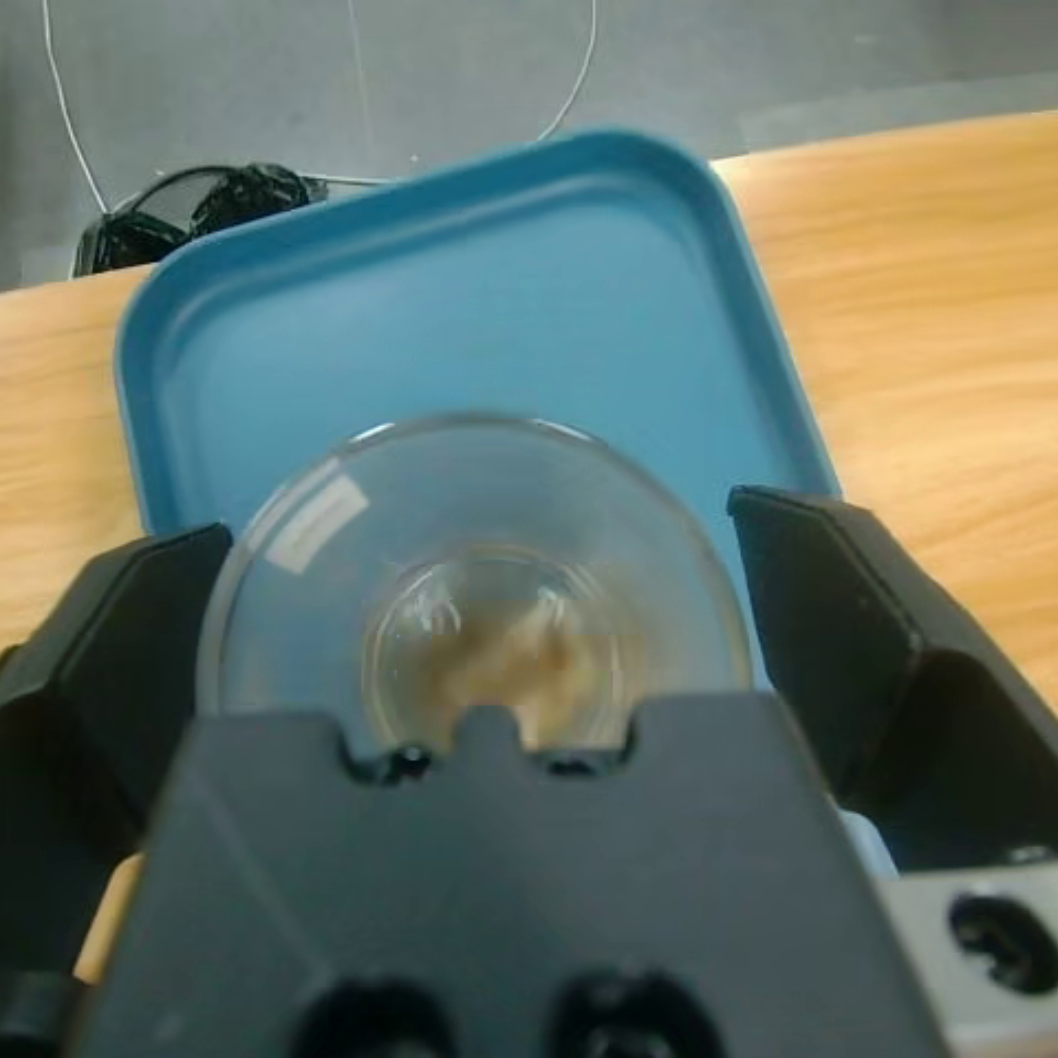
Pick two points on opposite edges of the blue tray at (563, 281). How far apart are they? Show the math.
Actual span ≈ 17.8 cm
Opposite edges: (136, 297), (799, 389)
Span in the image = √((799 − 136)² + (389 − 297)²) = 669 px
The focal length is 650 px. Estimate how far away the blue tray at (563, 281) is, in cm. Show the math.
Distance from the camera = focal length × actual span ÷ span in the image = 650 × 17.8 ÷ 669 = 17.3 cm
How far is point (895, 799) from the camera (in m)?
0.084
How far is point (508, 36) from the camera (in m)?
1.080
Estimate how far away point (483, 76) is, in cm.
106.9
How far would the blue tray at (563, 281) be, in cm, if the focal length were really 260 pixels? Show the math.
Distance from the camera = focal length × actual span ÷ span in the image = 260 × 17.8 ÷ 669 = 6.9 cm
